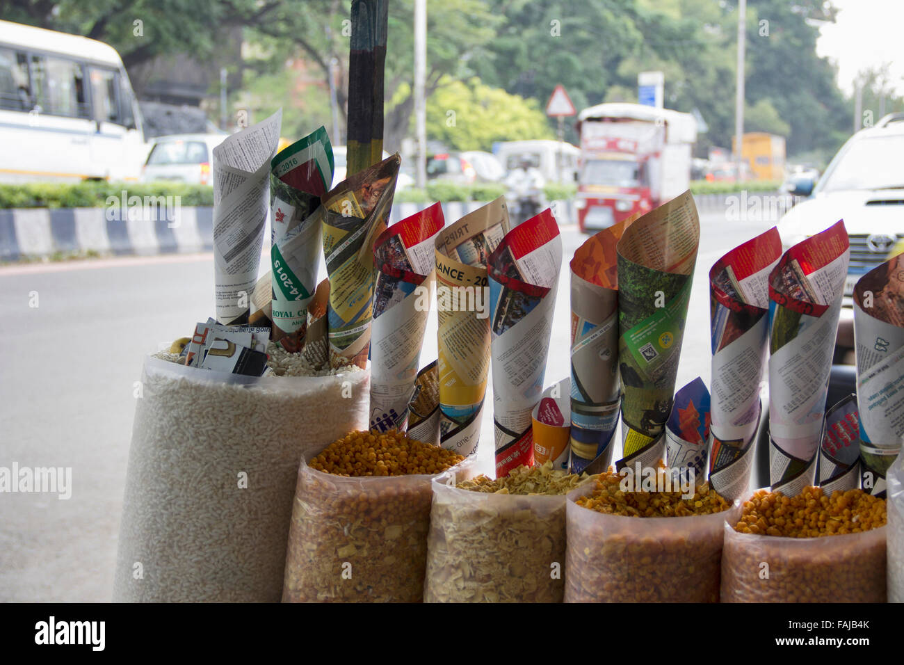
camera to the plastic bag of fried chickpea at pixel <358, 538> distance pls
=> Approximately 1.37 m.
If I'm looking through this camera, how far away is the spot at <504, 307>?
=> Approximately 1.37 m.
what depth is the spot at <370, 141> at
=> Approximately 1.43 m.
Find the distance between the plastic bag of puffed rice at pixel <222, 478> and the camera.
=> Approximately 1.39 m.
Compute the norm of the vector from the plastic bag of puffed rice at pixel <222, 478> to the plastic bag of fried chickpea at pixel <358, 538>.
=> Approximately 0.16 m.
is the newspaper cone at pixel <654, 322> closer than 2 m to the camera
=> Yes.
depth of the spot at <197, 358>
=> Approximately 1.39 m.
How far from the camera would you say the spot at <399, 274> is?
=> Approximately 1.39 m.
